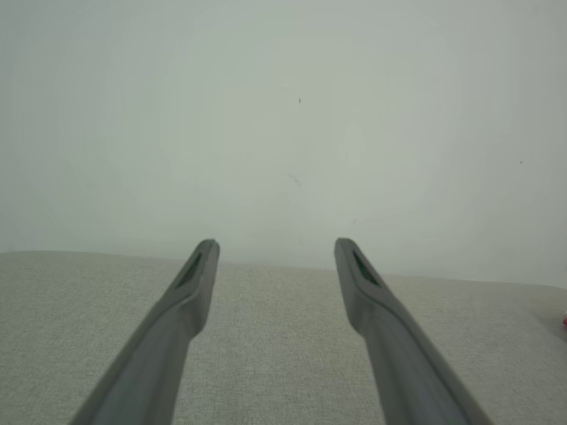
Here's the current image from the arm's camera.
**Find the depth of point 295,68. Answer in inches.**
22.8 inches

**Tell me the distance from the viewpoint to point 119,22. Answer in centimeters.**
50.1 centimeters

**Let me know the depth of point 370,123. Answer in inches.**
25.0 inches

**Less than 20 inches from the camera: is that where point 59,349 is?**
Yep

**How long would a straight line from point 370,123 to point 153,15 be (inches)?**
18.4 inches

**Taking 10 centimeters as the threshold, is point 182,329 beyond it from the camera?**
Nope

